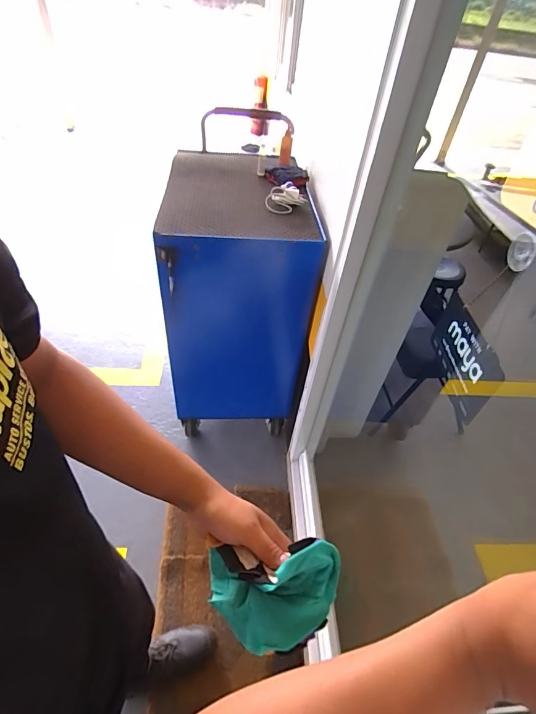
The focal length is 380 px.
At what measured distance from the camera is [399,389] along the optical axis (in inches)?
59.38

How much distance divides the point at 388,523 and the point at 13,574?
1.57 metres

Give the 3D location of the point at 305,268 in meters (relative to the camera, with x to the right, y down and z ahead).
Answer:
(0.111, -0.259, 1.113)

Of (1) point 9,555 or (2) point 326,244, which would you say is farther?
(2) point 326,244

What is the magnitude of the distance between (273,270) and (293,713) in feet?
3.33

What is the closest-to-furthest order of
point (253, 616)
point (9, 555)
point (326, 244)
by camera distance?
point (9, 555)
point (253, 616)
point (326, 244)

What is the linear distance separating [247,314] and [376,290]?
42.7 centimetres

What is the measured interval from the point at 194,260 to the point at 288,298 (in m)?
0.32

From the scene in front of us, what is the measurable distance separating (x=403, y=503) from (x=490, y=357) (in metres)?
1.26

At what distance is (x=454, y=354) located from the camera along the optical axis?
22.18 inches

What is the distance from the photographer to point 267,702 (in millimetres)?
256

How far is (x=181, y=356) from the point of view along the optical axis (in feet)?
4.55

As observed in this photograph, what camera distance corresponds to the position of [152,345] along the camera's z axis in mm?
2510

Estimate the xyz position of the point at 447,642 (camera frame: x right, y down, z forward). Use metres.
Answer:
(0.119, 0.189, 0.253)

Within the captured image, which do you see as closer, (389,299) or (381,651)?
(381,651)

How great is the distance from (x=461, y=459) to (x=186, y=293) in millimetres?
1307

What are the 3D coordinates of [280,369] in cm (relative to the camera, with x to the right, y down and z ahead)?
(4.6, 4.4, 144.1)

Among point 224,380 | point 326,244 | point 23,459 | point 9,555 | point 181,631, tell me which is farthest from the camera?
point 224,380

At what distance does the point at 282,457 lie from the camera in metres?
1.64

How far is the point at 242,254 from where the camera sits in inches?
42.48

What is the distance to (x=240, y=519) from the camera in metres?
0.42

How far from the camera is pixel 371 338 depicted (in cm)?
132.1

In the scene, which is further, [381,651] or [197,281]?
[197,281]
